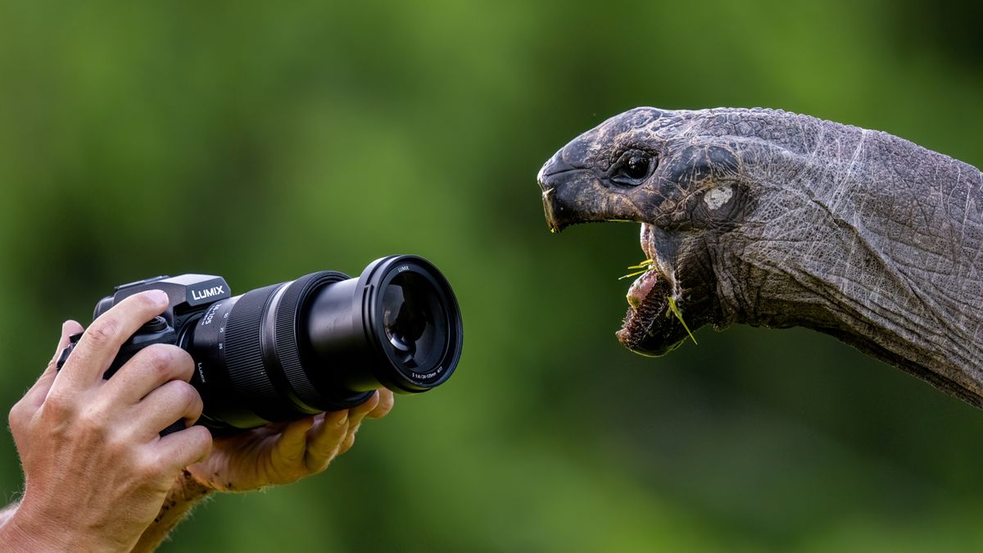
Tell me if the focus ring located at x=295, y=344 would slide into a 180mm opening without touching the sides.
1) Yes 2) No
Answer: 1
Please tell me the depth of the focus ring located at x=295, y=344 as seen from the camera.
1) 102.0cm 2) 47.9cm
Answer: 1
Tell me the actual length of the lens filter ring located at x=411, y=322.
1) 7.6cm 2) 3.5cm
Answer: 1
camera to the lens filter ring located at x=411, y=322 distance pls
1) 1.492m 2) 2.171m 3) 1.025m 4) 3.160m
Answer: 3
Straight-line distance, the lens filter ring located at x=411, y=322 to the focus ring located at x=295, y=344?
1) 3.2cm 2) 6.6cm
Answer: 2
